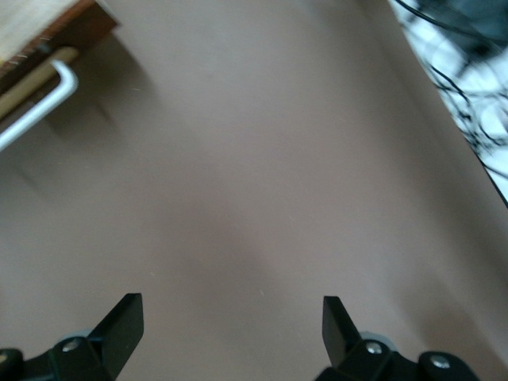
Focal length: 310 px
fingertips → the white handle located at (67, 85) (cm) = 33.5
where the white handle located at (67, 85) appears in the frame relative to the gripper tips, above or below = above
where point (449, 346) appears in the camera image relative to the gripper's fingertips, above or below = below
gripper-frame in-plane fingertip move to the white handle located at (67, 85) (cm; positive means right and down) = [-20.5, -16.0]
